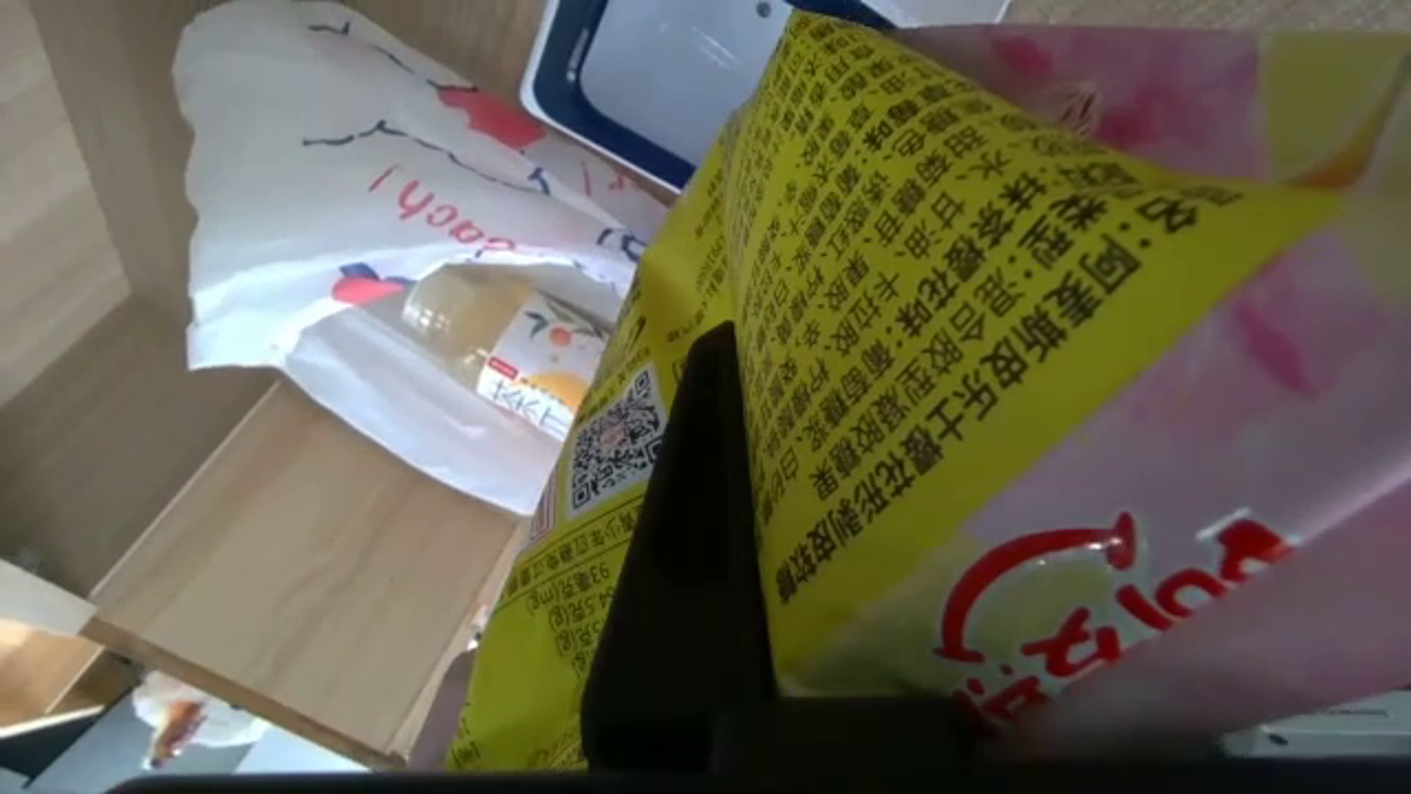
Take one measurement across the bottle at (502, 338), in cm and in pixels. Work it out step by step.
True span ≈ 6.7 cm
Edge pixels: (474, 389), (533, 285)
Span in the image = √((533 − 474)² + (389 − 285)²) = 120 px
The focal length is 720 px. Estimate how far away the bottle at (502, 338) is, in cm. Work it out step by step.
Distance from the camera = focal length × true span / span in the image = 720 × 6.7 / 120 = 40.2 cm
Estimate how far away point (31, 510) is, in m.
0.561
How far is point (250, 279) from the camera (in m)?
0.253
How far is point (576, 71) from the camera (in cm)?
20.7
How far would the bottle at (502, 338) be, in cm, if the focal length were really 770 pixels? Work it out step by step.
Distance from the camera = focal length × true span / span in the image = 770 × 6.7 / 120 = 43.0 cm
